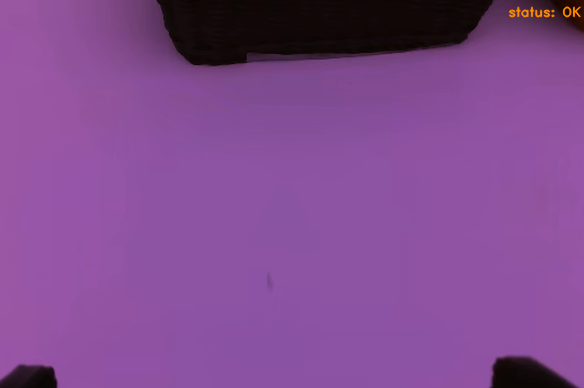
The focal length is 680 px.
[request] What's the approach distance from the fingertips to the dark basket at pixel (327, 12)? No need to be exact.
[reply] Roughly 16 inches.
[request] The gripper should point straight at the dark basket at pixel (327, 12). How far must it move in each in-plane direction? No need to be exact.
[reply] 2 inches right and 1 inch up to line up with the dark basket at pixel (327, 12).
